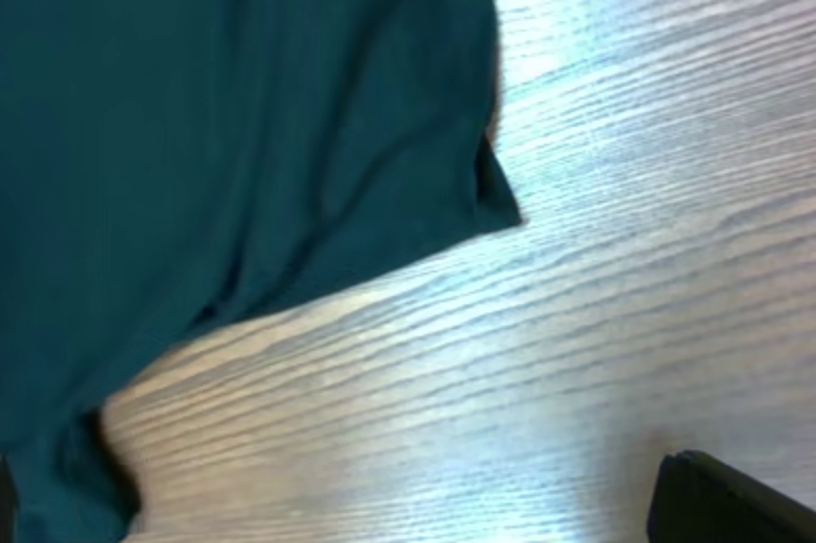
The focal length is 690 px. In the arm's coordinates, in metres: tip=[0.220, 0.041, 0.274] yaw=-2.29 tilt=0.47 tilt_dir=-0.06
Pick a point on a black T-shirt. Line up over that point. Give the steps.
Black T-shirt: pixel (119, 66)
Spot straight below the gripper: (494, 269)
Error right in the image ~ -0.234 m
Error up in the image ~ 0.120 m
Image right, in the arm's axes = (cos(yaw), sin(yaw)) = (cos(-2.29), sin(-2.29)) = (-0.659, -0.752)
Image up, in the arm's axes = (-sin(yaw), cos(yaw)) = (0.752, -0.659)
Move = error right * image right + error up * image up = -0.234 * (-0.659, -0.752) + 0.120 * (0.752, -0.659) = (0.244, 0.097) m
Goal = tip + move = (0.220, 0.041) + (0.244, 0.097) = (0.464, 0.138) m
Distance to move = sqrt(0.244**2 + 0.097**2) = 0.263 m
Lined up before the move (within 0.02 m)? 0.263 >= 0.02, so no
